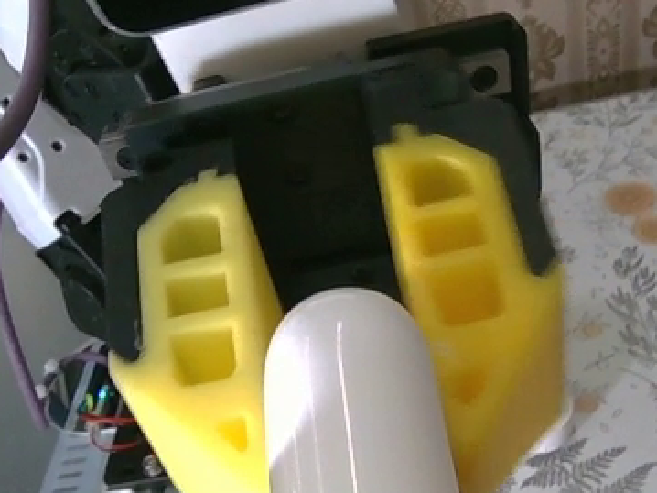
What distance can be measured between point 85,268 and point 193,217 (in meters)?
0.295

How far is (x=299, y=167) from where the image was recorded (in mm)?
154

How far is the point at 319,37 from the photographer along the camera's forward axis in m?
0.158

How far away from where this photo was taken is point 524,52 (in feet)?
0.518

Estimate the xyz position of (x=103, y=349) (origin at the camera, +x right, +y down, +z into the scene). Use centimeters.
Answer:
(-17.3, 8.0, 55.8)

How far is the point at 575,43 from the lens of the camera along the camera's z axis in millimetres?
692

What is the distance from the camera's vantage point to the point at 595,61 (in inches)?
27.70

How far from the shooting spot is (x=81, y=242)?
392 mm

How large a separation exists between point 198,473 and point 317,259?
0.220 feet

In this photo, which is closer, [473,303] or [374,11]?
[473,303]

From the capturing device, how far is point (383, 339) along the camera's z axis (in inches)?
3.32

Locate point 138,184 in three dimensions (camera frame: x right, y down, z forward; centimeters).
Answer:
(-3.6, -1.2, 14.0)

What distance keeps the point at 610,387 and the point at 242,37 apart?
0.335 metres

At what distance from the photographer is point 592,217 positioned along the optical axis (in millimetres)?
526

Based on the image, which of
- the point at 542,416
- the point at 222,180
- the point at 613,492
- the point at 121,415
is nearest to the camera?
the point at 542,416

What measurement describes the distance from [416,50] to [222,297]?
0.071 m

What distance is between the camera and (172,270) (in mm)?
123

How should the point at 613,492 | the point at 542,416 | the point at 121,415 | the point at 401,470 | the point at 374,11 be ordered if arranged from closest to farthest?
the point at 401,470 < the point at 542,416 < the point at 374,11 < the point at 613,492 < the point at 121,415

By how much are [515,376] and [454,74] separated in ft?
0.229

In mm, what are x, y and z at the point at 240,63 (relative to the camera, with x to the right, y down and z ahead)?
(-19, -40, 161)

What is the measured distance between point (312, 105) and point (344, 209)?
2.4 cm

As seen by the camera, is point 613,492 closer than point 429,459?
No

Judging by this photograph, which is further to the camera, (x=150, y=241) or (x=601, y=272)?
(x=601, y=272)
